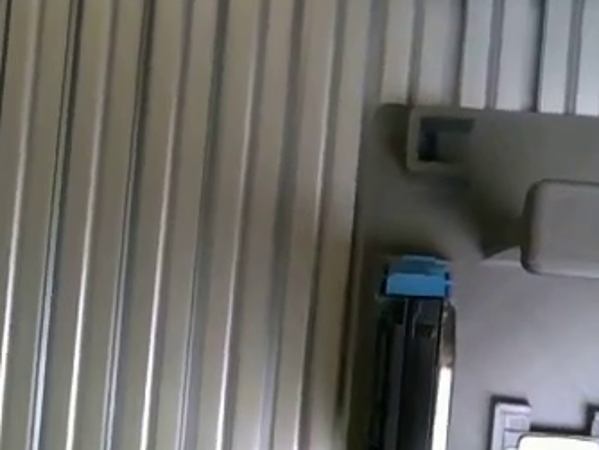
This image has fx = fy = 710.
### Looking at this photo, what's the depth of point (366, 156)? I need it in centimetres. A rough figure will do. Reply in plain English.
Relative to the camera, point (366, 156) sits at a depth of 36 centimeters.

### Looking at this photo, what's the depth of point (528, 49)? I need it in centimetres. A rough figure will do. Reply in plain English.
Relative to the camera, point (528, 49) sits at a depth of 35 centimeters.

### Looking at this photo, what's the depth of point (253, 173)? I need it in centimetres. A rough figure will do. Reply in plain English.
Relative to the camera, point (253, 173) sits at a depth of 37 centimeters.

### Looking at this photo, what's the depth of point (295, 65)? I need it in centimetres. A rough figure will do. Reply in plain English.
Relative to the camera, point (295, 65) sits at a depth of 38 centimeters.

